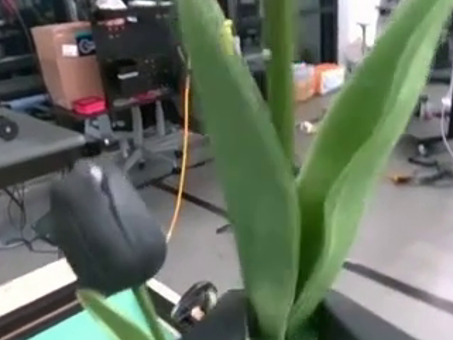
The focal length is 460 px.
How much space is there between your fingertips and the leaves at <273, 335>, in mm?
about 10 mm
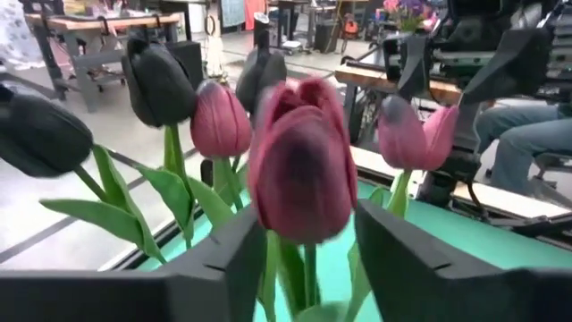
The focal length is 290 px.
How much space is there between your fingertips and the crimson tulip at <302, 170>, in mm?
about 29 mm
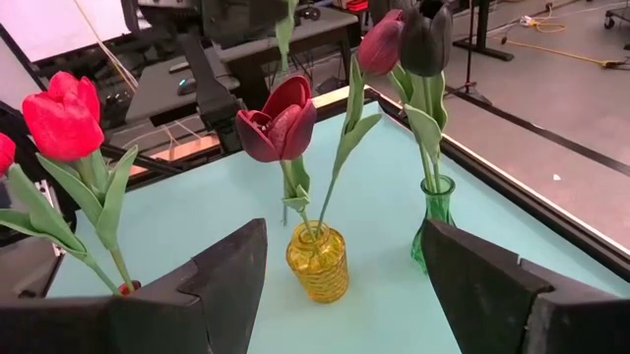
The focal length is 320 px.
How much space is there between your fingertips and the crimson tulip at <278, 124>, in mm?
about 83 mm
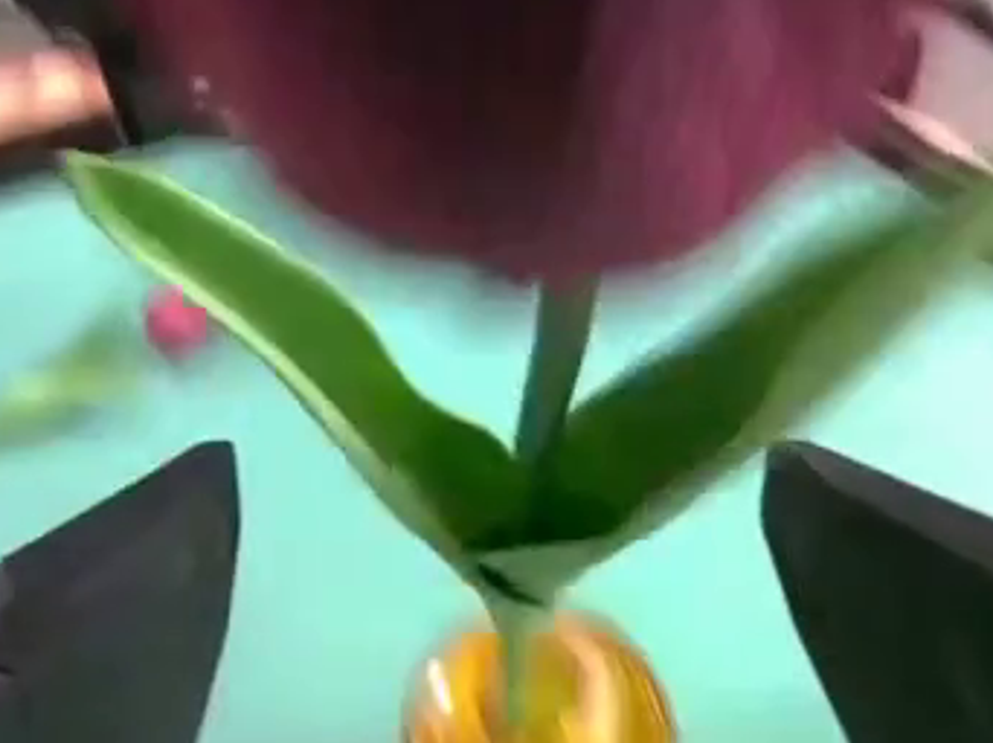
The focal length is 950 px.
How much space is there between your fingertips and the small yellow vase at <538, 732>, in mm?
about 152 mm
